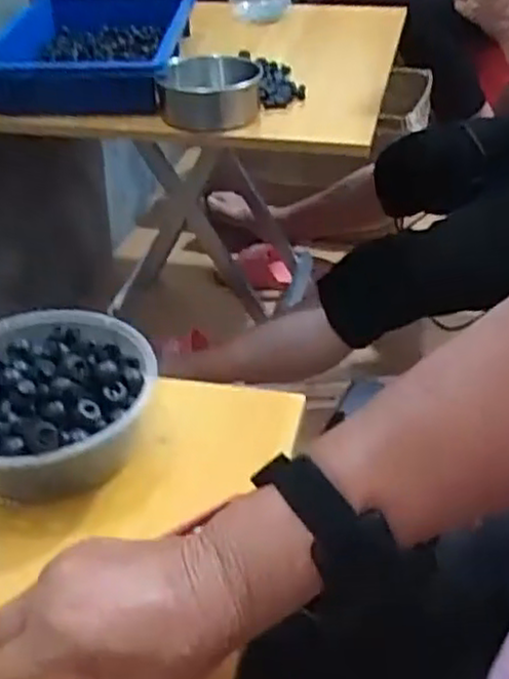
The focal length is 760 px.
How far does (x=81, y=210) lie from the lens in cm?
155.5

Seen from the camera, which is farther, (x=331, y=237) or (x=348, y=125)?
(x=331, y=237)

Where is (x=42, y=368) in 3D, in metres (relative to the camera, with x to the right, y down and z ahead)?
(-0.132, 0.019, 0.471)

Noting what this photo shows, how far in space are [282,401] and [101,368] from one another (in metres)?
0.138

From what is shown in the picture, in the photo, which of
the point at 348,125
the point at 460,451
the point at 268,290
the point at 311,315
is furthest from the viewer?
the point at 268,290

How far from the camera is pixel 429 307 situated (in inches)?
43.88

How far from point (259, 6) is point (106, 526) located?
3.577 feet

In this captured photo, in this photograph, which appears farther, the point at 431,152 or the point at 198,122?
the point at 431,152

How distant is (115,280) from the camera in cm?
166.2

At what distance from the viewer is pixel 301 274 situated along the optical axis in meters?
1.538

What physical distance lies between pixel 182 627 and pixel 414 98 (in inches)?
64.55

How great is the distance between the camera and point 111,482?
46.0 centimetres

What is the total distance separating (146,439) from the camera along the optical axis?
0.496m

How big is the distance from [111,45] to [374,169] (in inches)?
20.31

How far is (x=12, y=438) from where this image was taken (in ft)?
1.388

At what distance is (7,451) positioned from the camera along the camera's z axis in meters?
0.419

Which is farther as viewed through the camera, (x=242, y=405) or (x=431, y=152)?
(x=431, y=152)

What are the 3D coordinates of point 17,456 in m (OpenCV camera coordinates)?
(-0.132, 0.066, 0.416)

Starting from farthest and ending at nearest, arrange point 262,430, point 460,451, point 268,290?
1. point 268,290
2. point 262,430
3. point 460,451

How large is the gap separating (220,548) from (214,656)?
47 mm

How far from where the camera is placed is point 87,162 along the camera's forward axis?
155.5cm

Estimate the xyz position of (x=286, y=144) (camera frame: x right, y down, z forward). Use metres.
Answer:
(0.039, -0.233, 0.926)

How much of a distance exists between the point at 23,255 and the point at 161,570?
122.0 centimetres
